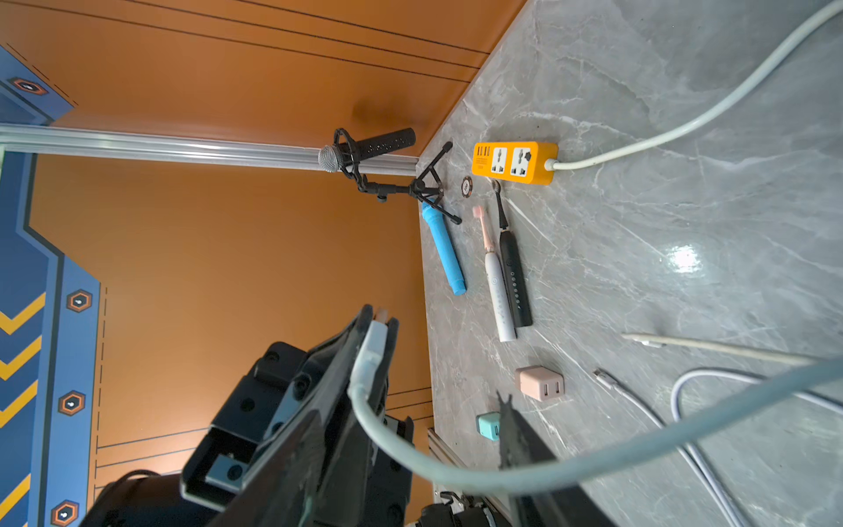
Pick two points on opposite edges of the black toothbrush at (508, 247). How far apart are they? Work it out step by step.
Physical size ≈ 21.4 cm
Endpoints: (496, 180), (523, 326)
Apparent size = sqrt((523 - 496)^2 + (326 - 180)^2) = 148 px
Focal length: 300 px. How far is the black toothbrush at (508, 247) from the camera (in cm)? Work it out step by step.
Distance = focal length * physical size / apparent size = 300 * 21.4 / 148 = 43.4 cm
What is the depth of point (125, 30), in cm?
44.3
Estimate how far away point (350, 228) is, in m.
0.851
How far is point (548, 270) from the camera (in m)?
0.392
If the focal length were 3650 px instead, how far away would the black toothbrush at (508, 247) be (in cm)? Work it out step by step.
Distance = focal length * physical size / apparent size = 3650 * 21.4 / 148 = 527.8 cm
